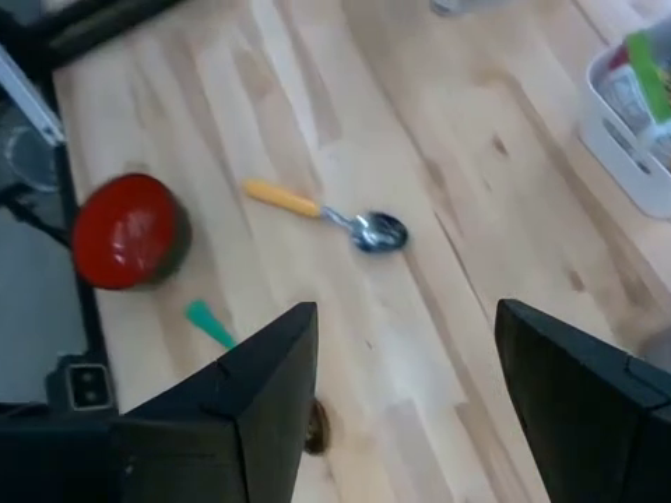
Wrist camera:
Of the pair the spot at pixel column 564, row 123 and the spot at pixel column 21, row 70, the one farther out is the spot at pixel column 21, row 70.
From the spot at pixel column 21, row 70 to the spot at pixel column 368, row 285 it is 0.506 meters.
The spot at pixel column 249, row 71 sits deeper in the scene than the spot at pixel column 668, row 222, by 0.168 meters.
